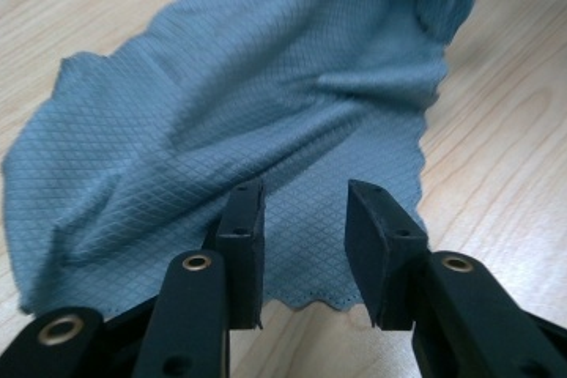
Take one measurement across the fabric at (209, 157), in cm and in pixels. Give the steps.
True span ≈ 13.9 cm
Edge pixels: (7, 157), (422, 157)
Span in pixels = 422 − 7 = 415 px
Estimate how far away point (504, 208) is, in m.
0.118
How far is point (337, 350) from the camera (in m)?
0.101
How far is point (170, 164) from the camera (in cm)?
11.4
